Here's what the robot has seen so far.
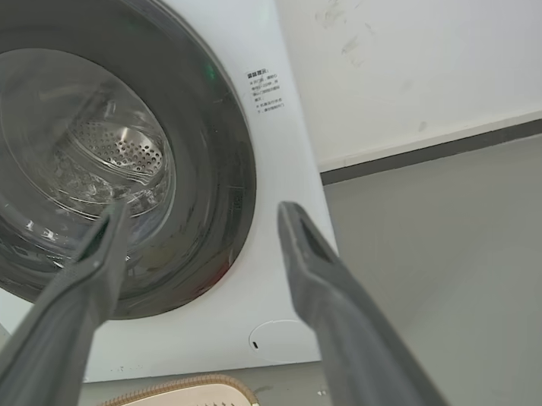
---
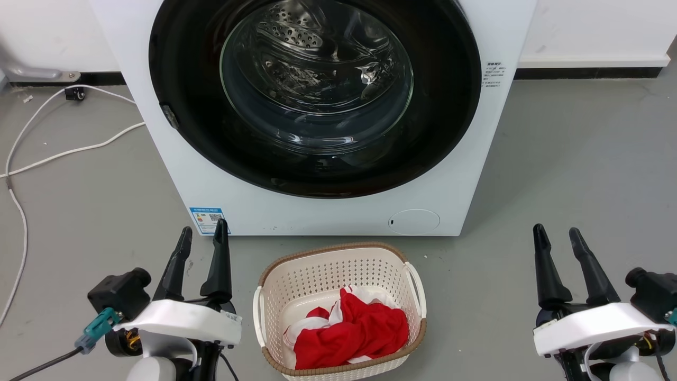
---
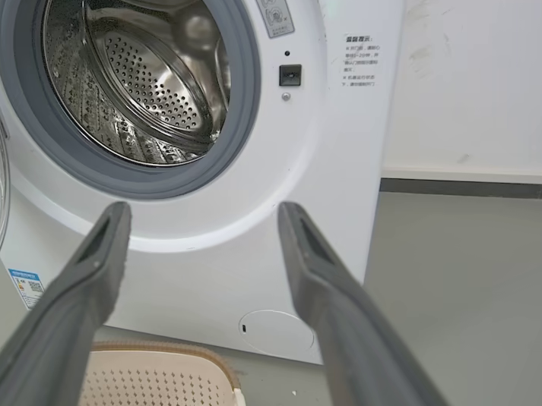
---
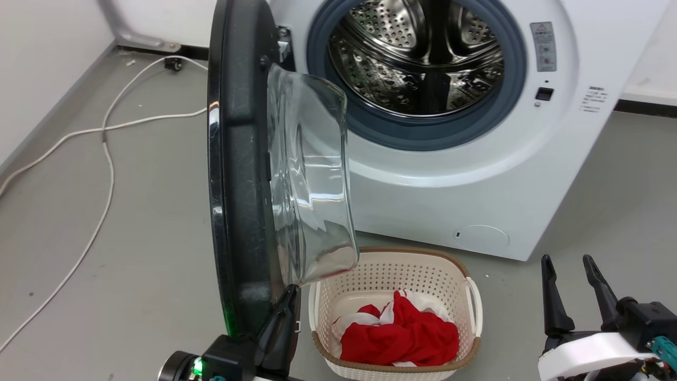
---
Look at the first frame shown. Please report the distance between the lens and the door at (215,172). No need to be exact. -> about 16 inches
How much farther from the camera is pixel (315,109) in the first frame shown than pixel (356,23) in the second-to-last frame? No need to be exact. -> 27 inches
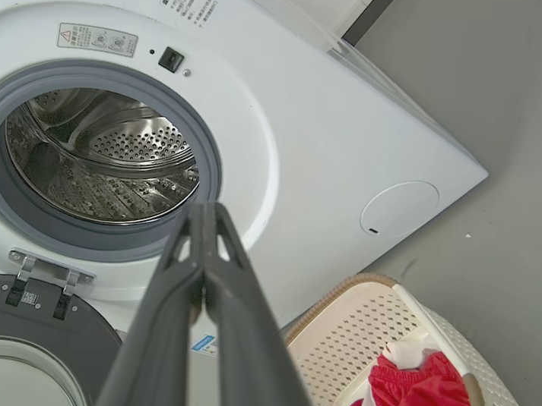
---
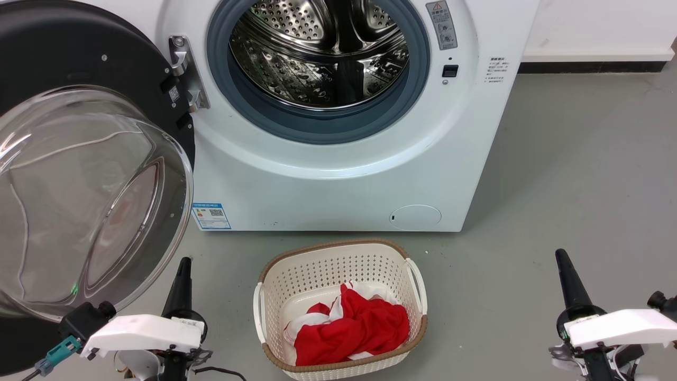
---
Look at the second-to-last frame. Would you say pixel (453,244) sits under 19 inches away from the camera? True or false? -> false
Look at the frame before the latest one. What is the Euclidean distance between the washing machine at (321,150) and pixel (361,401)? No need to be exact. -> about 14 inches
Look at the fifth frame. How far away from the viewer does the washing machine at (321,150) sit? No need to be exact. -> about 19 inches
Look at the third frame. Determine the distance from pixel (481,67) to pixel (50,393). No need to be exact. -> about 41 inches
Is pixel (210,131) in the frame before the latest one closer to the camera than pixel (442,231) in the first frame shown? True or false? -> true
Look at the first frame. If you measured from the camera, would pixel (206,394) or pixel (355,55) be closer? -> pixel (206,394)
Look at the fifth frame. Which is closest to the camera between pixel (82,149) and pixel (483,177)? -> pixel (483,177)
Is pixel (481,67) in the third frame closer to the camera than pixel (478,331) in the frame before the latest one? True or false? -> false
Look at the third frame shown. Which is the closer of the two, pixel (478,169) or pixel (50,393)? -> pixel (50,393)
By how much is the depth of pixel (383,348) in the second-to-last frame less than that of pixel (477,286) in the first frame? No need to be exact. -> 6 inches
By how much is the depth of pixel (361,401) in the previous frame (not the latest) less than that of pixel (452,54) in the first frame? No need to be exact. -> 16 inches
